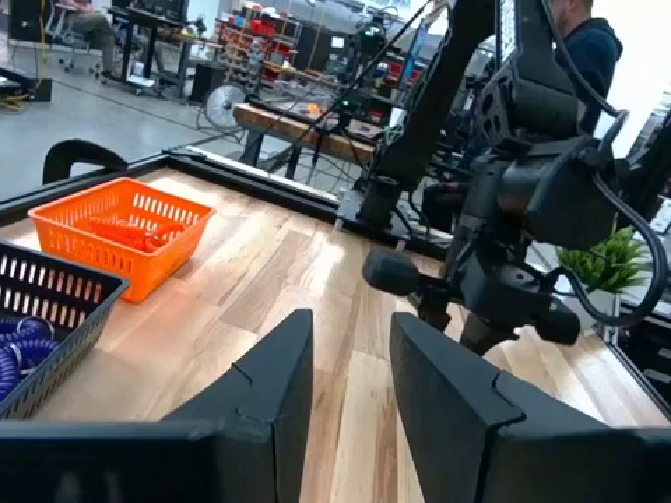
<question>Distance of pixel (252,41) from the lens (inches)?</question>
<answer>126in</answer>
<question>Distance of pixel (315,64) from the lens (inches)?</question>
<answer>116in</answer>
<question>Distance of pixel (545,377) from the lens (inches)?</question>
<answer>20in</answer>
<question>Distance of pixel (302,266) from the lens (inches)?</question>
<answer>22in</answer>
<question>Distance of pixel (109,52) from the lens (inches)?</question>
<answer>148in</answer>
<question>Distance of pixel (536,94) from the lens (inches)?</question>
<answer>14in</answer>
